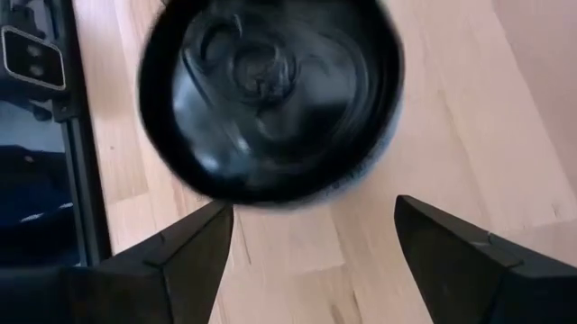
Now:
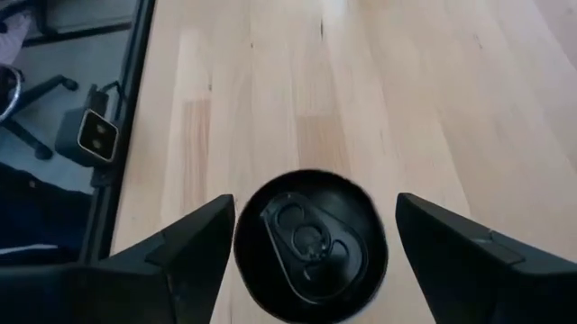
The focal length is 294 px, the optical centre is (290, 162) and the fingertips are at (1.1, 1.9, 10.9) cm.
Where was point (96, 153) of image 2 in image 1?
[41, 80]
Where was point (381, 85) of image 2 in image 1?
out of view
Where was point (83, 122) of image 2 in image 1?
[4, 45]
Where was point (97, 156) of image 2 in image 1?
[43, 84]
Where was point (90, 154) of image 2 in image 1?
[32, 84]
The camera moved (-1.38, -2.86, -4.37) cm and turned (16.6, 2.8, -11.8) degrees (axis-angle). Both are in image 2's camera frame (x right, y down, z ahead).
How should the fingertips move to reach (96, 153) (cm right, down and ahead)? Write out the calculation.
Same point in image 1: (41, 80)
Lens distortion: small
Without the rotation = (41, 80) rotated by (-16.6, -2.8, 11.8) degrees = (45, 116)
Disparity in x = 45 - 96 = -51 px
Pixels from centre = 45 - 290 = -245 px
Depth = (focal length * move right - pixels from centre * move ahead) / disparity = (294 * (-1.38) - (-245) * (-4.37)) / (-51) = (-405.72 - 1070.65) / (-51) = -1476.37 / (-51) = 28.9 cm
Right of the camera: about -19.2 cm
Down from the camera: about -0.9 cm
From the fingertips = (right, down, depth) - fingertips = (-19.2, -0.9, 28.9) - (1.1, 1.9, 10.9) = (-20.3, -2.8, 18.0) cm
Would closing now pinch that exact spot? no
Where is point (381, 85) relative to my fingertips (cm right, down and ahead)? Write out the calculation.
Same point in image 1: out of view, so can't triangulate
Depth: about 31.1 cm
Right of the camera: about 9.7 cm
Down from the camera: about -8.3 cm
From the fingertips = (right, down, depth) - fingertips = (9.7, -8.3, 31.1) - (1.1, 1.9, 10.9) = (8.6, -10.2, 20.2) cm
Would closing now pinch that exact spot? no
